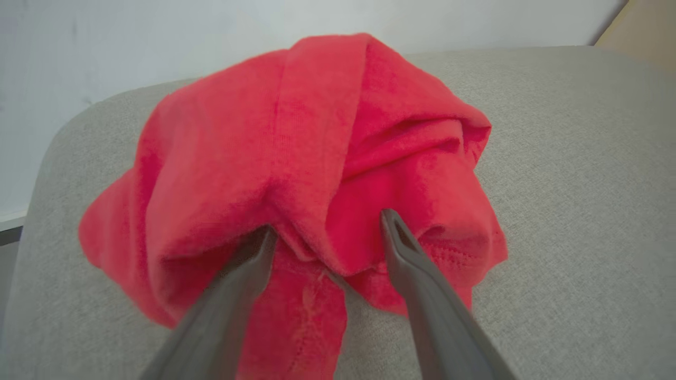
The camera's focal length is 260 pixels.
Is the surface at [68, 73] less than 0.2 m from the camera? no
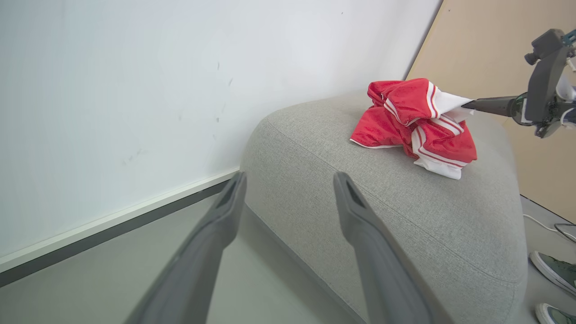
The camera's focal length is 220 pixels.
Is the white wall at pixel [113, 90] less than 0.57 m from the camera? yes
